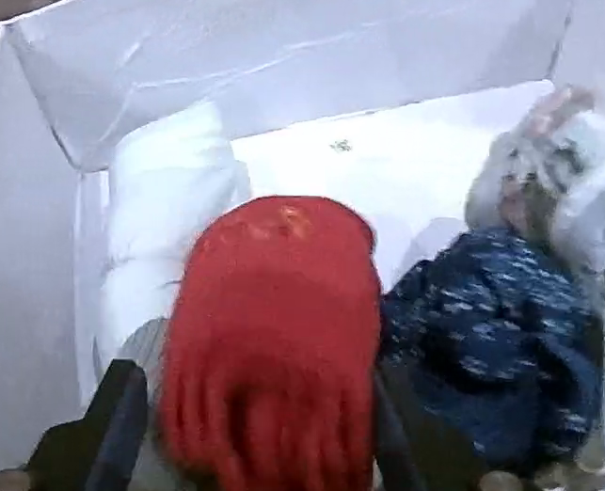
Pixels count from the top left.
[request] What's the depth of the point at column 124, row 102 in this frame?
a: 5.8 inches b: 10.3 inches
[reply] b
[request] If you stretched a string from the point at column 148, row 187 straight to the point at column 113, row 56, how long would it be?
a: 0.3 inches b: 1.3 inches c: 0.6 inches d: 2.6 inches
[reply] d
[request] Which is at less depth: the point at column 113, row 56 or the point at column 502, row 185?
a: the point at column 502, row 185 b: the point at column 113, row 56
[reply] a
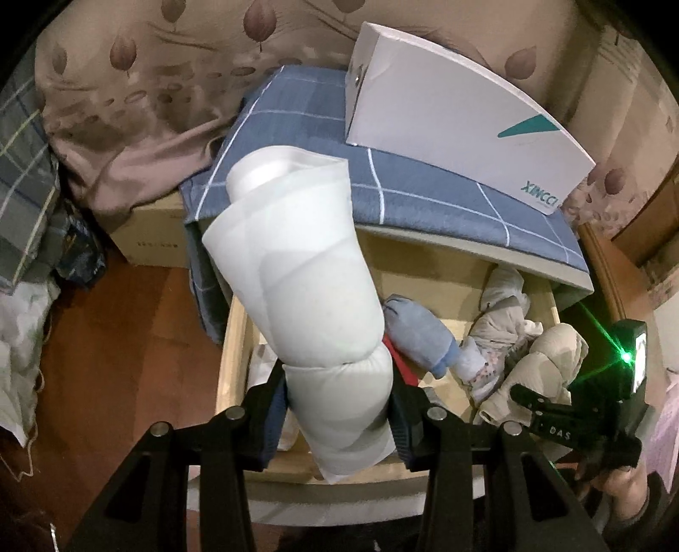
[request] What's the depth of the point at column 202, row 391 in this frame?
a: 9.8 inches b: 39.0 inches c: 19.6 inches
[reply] c
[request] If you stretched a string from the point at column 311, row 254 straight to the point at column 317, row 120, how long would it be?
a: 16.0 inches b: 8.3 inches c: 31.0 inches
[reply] b
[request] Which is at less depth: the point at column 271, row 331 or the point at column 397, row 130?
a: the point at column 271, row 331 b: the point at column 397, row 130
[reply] a
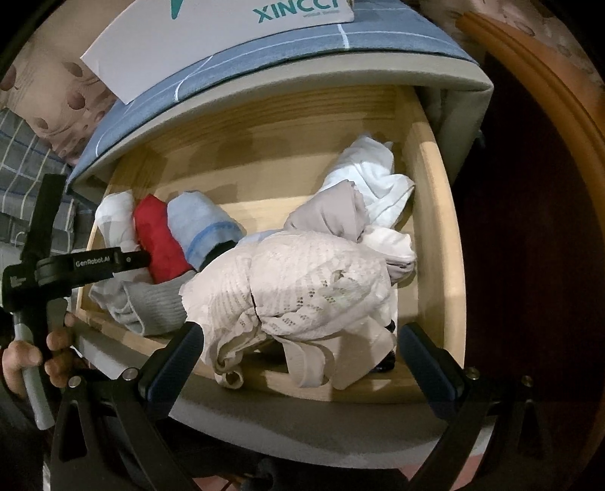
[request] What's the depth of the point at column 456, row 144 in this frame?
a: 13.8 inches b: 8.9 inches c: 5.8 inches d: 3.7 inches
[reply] c
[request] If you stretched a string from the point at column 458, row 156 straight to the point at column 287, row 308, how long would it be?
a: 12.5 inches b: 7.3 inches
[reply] b
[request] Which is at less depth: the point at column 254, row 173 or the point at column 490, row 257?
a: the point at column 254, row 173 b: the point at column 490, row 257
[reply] b
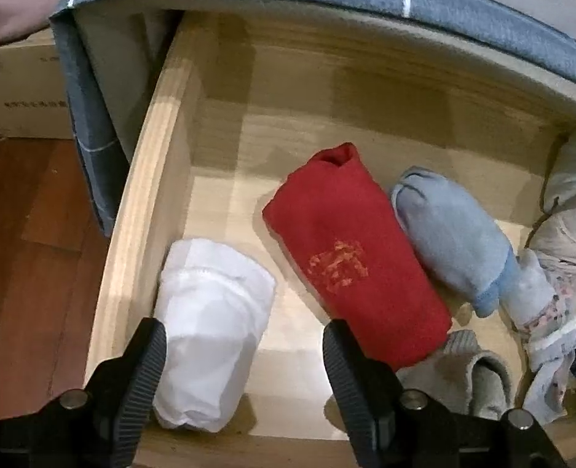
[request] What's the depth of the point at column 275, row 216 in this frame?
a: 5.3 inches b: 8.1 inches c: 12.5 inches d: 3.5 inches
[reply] b
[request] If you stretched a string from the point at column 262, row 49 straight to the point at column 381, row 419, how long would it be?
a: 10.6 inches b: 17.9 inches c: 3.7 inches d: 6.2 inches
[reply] a
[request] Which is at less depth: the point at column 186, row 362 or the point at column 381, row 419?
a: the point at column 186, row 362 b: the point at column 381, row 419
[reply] b
